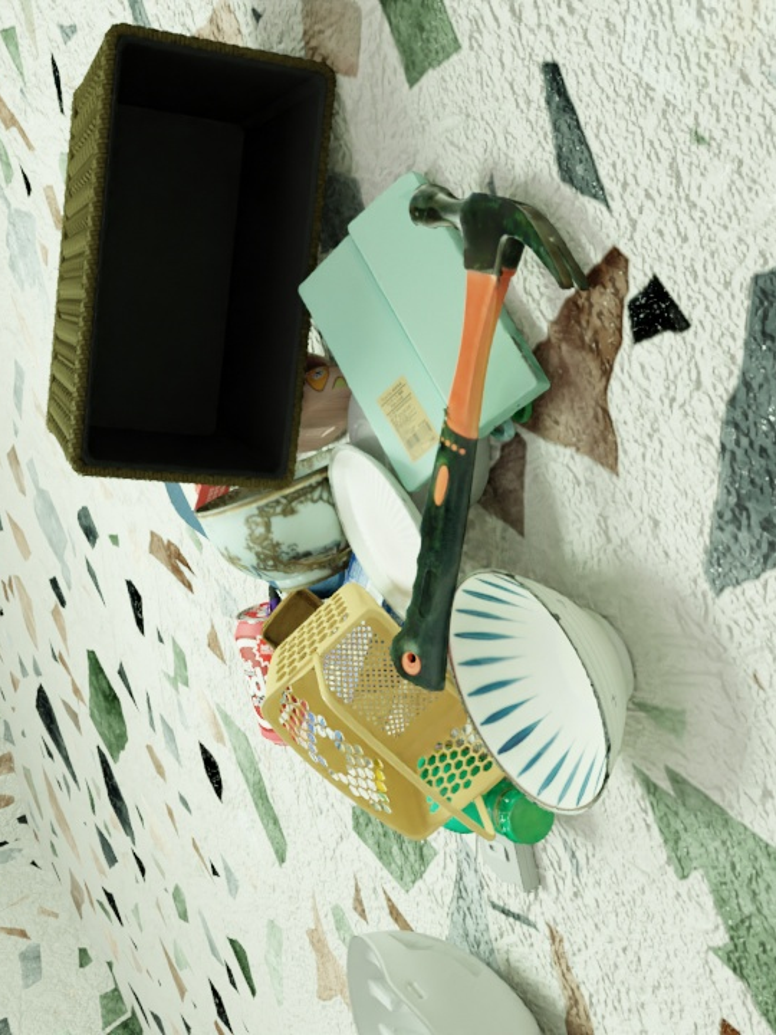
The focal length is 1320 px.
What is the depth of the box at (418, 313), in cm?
92.5
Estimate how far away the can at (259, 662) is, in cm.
138.7
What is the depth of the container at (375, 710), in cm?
100.7
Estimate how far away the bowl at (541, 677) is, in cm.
90.6
